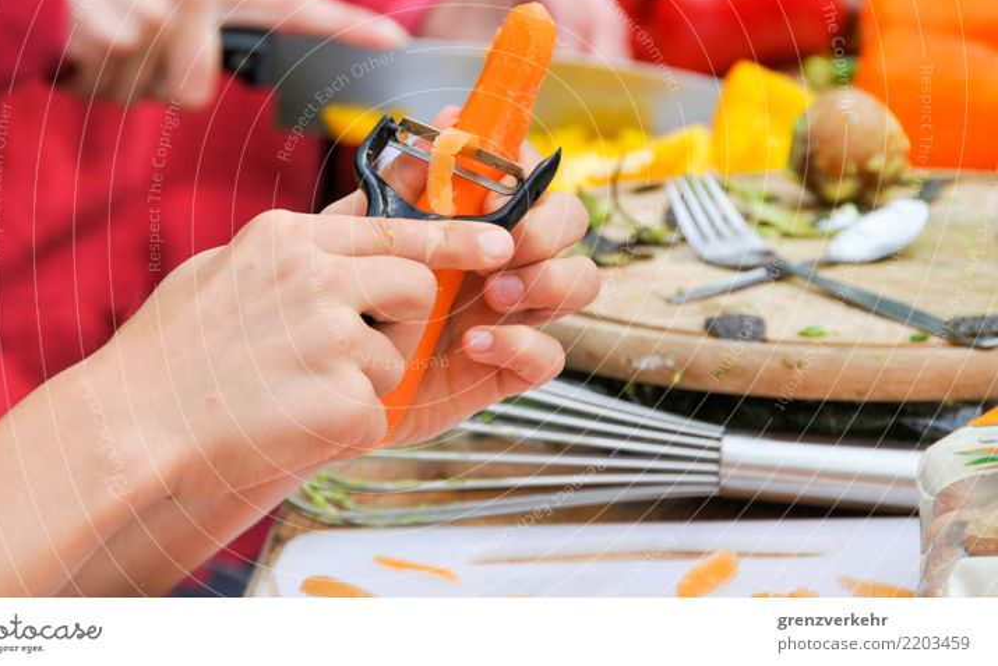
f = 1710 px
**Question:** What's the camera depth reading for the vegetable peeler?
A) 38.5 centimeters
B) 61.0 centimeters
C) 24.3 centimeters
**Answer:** B)

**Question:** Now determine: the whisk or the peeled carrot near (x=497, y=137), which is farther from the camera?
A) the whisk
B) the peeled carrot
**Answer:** A)

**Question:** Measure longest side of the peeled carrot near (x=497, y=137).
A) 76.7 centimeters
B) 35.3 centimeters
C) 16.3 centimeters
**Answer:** C)

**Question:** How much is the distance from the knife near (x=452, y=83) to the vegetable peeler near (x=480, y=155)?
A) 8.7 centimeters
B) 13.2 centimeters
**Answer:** B)

